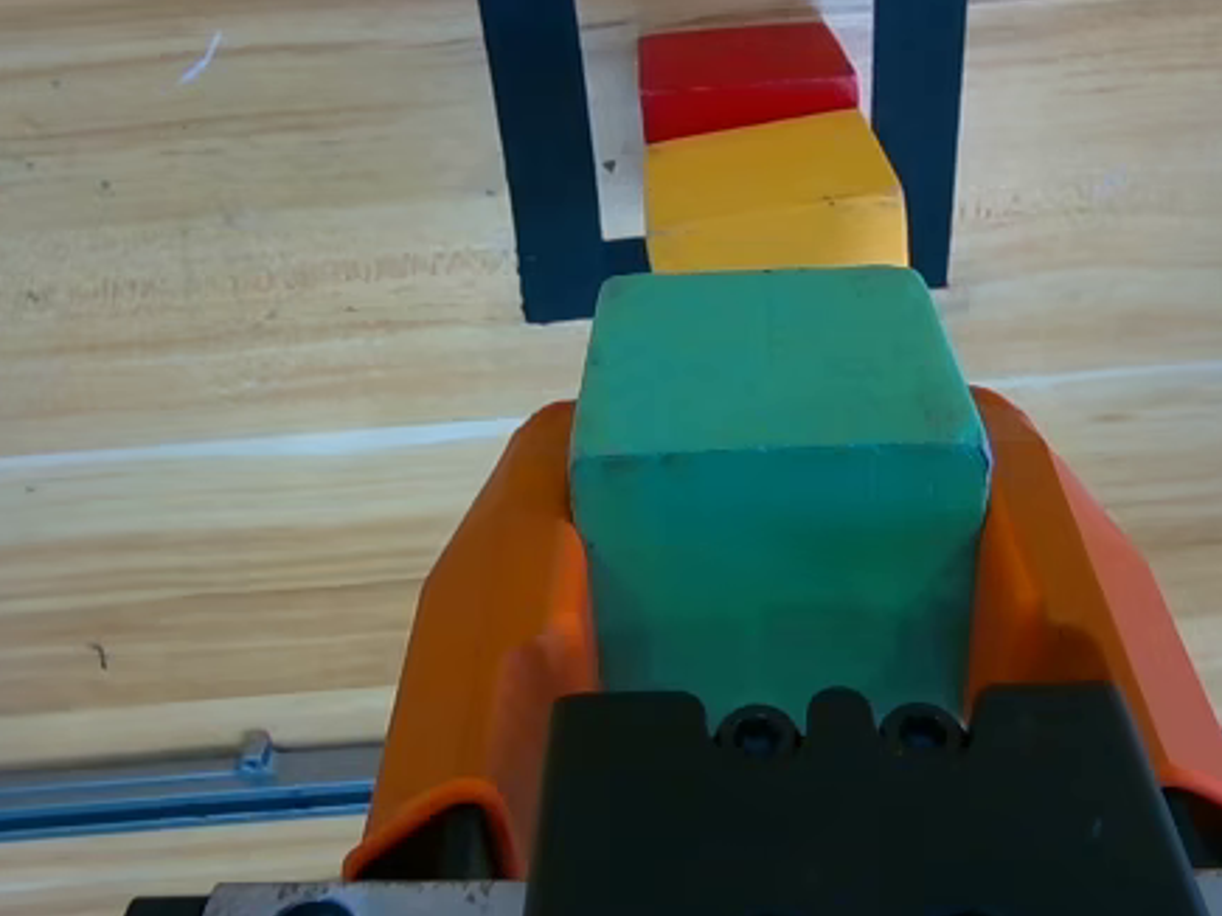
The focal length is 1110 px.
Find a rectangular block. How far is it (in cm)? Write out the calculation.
Location: (785, 195)
Opposite edges: (644, 194), (899, 187)
Apparent size = sqrt((899 - 644)**2 + (194 - 187)**2) = 255 px
Actual size ~ 4.1 cm
Distance = focal length * actual size / apparent size = 1110 * 4.1 / 255 = 17.8 cm
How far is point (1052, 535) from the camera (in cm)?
10.6
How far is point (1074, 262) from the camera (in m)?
0.27
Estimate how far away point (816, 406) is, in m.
0.12
